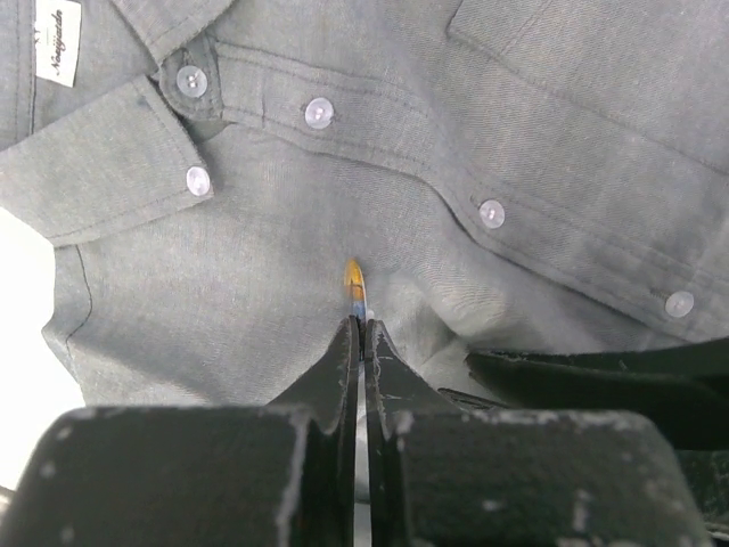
As seen in the photo, which lies farther from the camera: the spot at pixel (312, 383) or the spot at pixel (221, 160)? Reply in plain English. Ranking the spot at pixel (312, 383) and the spot at pixel (221, 160) by depth, the farther comes out as the spot at pixel (221, 160).
What depth would a depth sensor at the camera report for the spot at pixel (650, 119)? Round it. Reply in plain English. The camera depth at the spot at pixel (650, 119) is 17cm.
distance from camera to the spot at pixel (273, 179)? Round it. Reply in plain English. Seen from the camera, the spot at pixel (273, 179) lies at a depth of 19cm.
